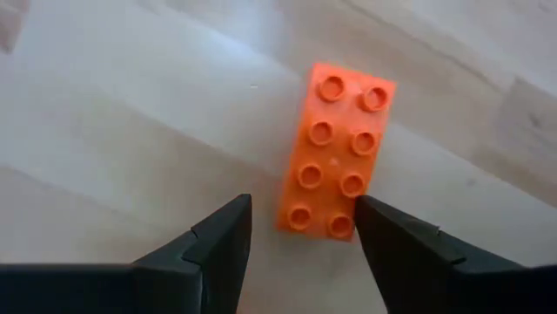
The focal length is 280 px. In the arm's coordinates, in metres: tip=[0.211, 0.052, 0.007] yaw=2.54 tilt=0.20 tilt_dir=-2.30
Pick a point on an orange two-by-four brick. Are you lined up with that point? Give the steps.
Orange two-by-four brick: at (335, 153)
Going straight down, the gripper lands at: (307, 206)
Offset right in the picture ≈ 0.010 m
Offset up in the picture ≈ 0.021 m
Picture right, in the arm's axes = (cos(yaw), sin(yaw)) = (cos(2.54), sin(2.54)) = (-0.824, 0.566)
Picture up, in the arm's axes = (-sin(yaw), cos(yaw)) = (-0.566, -0.824)
Move = offset right · picture right + offset up · picture up = 0.010 · (-0.824, 0.566) + 0.021 · (-0.566, -0.824) = (-0.020, -0.012) m
New position = tip + move = (0.211, 0.052) + (-0.020, -0.012) = (0.191, 0.040) m
Distance to move = √((-0.020)² + (-0.012)²) = 0.023 m
Lined up (within 0.02 m)? 0.023 ≥ 0.02, so no
